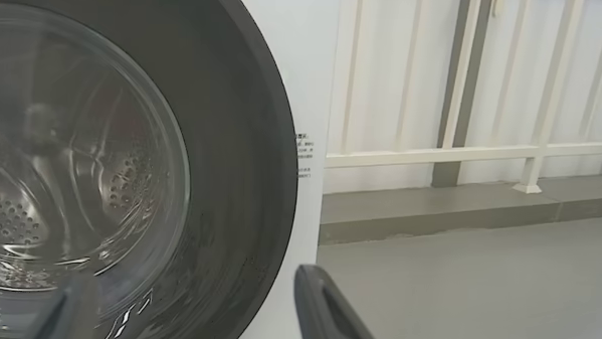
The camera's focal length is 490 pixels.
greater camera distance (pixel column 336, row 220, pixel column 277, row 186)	Pixel column 336, row 220
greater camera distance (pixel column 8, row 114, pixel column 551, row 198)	Pixel column 551, row 198
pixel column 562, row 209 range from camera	1.69m
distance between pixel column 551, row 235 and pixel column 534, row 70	0.54m
